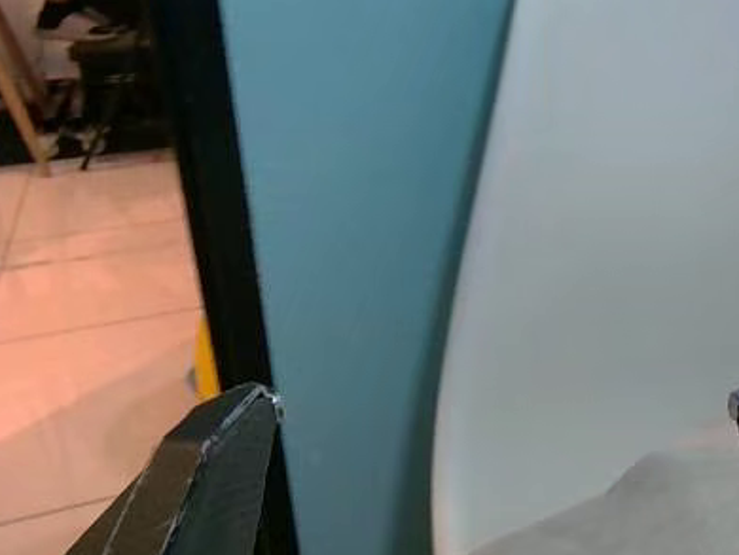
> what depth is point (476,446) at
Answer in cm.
42.9 centimetres
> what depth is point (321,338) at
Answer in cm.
48.8 centimetres
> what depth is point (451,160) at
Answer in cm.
46.1 centimetres
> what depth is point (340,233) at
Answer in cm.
46.4 centimetres
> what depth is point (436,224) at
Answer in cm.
47.5 centimetres
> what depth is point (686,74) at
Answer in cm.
42.5 centimetres
